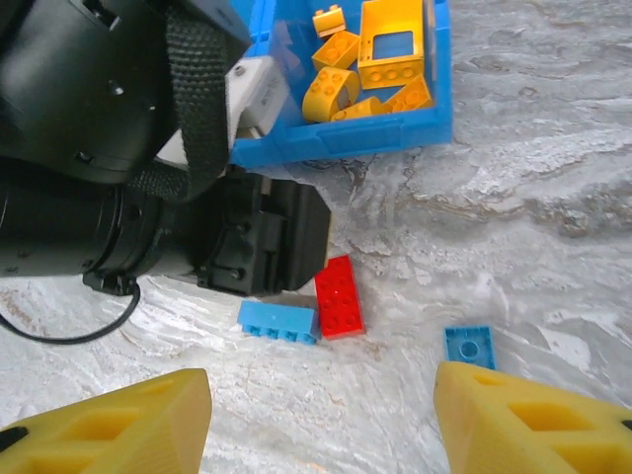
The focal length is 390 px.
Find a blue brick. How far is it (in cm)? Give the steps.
Position in the image: (468, 343)
Opposite edges: (446, 349), (493, 347)
Span in the image = √((493 − 446)² + (349 − 347)²) = 47 px
Real span ≈ 3.1 cm
Depth = focal length × real span / span in the image = 390 × 3.1 / 47 = 25.7 cm
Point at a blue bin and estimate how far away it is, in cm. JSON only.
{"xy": [283, 35], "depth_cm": 35.0}
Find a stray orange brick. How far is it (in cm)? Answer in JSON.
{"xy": [339, 53], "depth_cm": 42.0}
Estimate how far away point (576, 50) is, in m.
0.363
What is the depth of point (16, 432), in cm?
6.3
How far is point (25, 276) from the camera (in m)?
0.129
